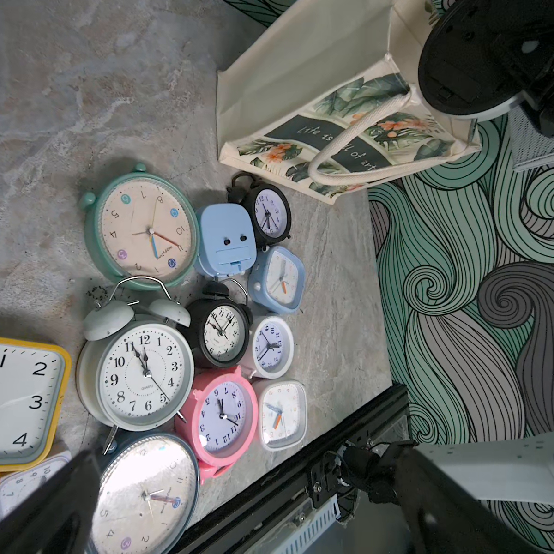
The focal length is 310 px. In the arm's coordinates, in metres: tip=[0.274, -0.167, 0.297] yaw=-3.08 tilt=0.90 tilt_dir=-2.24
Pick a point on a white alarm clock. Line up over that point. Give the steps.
White alarm clock: at (135, 360)
Where the gripper would land: (64, 373)
Offset right in the picture ≈ 0.056 m
Offset up in the picture ≈ 0.011 m
Picture right, in the arm's axes = (cos(yaw), sin(yaw)) = (cos(-3.08), sin(-3.08)) = (-0.998, -0.062)
Picture up, in the arm's axes = (-sin(yaw), cos(yaw)) = (0.062, -0.998)
Move = offset right · picture right + offset up · picture up = 0.056 · (-0.998, -0.062) + 0.011 · (0.062, -0.998) = (-0.055, -0.014) m
Goal = tip + move = (0.274, -0.167) + (-0.055, -0.014) = (0.219, -0.181) m
Distance to move = √((-0.055)² + (-0.014)²) = 0.057 m
Lined up before the move (within 0.02 m)? 0.057 ≥ 0.02, so no
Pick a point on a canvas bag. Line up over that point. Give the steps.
Canvas bag: at (317, 95)
Where the gripper would land: (64, 373)
Offset right in the picture ≈ 0.190 m
Offset up in the picture ≈ 0.276 m
Picture right, in the arm's axes = (cos(yaw), sin(yaw)) = (cos(-3.08), sin(-3.08)) = (-0.998, -0.062)
Picture up, in the arm's axes = (-sin(yaw), cos(yaw)) = (0.062, -0.998)
Move = offset right · picture right + offset up · picture up = 0.190 · (-0.998, -0.062) + 0.276 · (0.062, -0.998) = (-0.173, -0.287) m
Goal = tip + move = (0.274, -0.167) + (-0.173, -0.287) = (0.101, -0.454) m
Distance to move = √((-0.173)² + (-0.287)²) = 0.335 m
Lined up before the move (within 0.02 m)? 0.335 ≥ 0.02, so no
